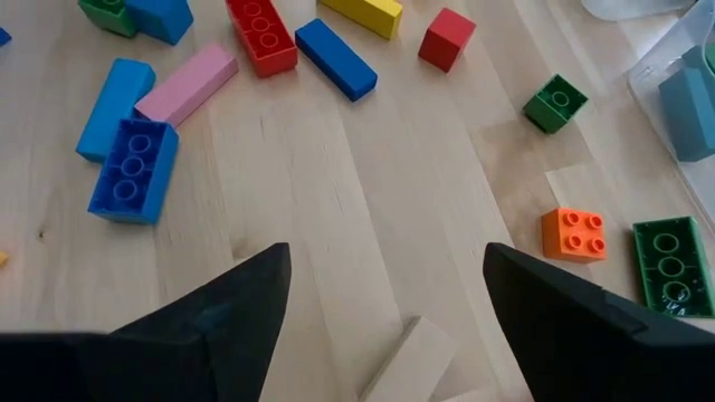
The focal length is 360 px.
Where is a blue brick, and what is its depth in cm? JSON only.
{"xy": [132, 168], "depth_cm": 22.9}
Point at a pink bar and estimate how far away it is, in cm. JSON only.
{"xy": [188, 85], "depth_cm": 25.4}
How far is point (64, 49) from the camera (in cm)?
27.0
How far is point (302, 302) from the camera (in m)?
0.228
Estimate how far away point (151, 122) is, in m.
0.232
